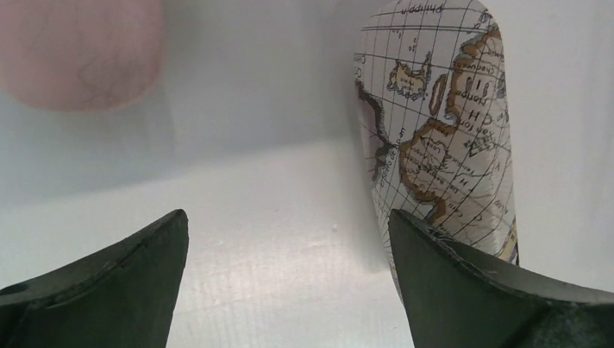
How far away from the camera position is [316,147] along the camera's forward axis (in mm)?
188

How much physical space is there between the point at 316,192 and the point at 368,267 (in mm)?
56

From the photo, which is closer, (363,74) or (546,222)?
(363,74)

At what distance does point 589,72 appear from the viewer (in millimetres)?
224

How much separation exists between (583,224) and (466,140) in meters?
0.194

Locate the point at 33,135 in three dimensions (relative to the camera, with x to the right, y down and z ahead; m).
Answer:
(-0.116, -0.016, 0.152)

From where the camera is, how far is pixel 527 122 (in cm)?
22.0

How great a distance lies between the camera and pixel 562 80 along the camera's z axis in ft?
0.721

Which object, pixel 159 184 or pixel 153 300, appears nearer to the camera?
pixel 153 300

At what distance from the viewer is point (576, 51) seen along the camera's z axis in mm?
218

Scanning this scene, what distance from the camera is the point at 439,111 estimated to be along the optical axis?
0.122 meters

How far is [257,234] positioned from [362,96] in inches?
3.42

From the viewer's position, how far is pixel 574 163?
0.237 m

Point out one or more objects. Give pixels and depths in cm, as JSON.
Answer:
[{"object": "map-printed case", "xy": [443, 137], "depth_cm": 12.3}, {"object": "pink case", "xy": [62, 34], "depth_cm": 14.5}]

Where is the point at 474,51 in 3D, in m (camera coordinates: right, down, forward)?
(0.049, -0.036, 0.110)

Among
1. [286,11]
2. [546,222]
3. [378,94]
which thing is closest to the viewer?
[378,94]

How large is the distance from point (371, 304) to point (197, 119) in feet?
0.471

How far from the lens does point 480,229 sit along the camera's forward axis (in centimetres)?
12.4
